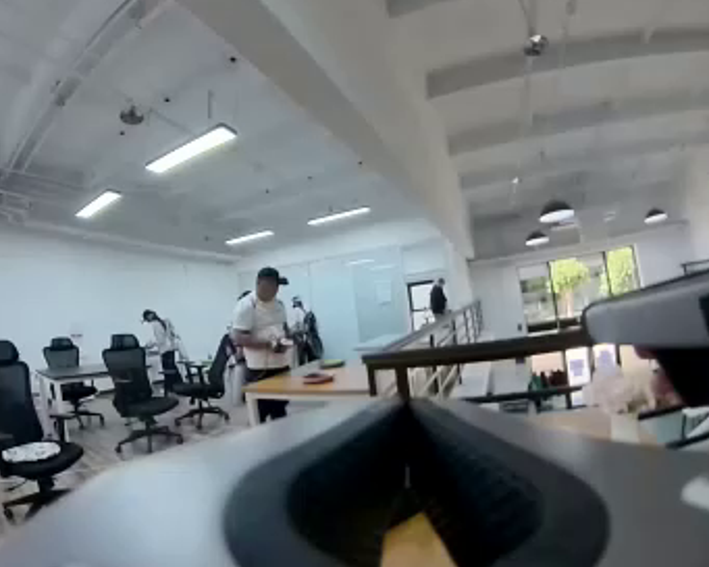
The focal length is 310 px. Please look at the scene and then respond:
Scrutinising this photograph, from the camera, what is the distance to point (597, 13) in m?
1.867

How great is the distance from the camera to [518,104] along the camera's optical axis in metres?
3.513

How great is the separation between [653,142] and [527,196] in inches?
107.52

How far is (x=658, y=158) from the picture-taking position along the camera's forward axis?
4198 millimetres

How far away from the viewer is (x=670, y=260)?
4351mm

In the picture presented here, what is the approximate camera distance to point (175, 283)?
5825mm

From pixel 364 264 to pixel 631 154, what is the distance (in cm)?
548.6

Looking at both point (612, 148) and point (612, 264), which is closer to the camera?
point (612, 148)

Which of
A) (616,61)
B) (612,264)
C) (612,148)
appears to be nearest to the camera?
(616,61)

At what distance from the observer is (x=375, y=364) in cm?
141.1

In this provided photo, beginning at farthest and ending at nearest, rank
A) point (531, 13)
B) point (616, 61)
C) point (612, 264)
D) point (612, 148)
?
point (612, 264) → point (612, 148) → point (616, 61) → point (531, 13)

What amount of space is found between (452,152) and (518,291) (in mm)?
2900

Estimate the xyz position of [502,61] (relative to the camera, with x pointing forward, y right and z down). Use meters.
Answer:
(2.794, 1.645, -2.536)

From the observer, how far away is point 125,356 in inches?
118.04

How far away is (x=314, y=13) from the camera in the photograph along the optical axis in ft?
3.326

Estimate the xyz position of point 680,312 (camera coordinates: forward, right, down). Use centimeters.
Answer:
(9.9, 14.5, 1.9)

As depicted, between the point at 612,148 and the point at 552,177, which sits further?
the point at 552,177

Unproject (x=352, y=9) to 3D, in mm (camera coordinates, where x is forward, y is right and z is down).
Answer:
(1353, -57, -1499)

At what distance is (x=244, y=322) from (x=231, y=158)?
10.269 feet

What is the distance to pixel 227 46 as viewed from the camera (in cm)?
233.8

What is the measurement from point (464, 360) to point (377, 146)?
50.68 inches

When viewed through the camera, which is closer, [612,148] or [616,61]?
[616,61]

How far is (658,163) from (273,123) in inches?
279.11
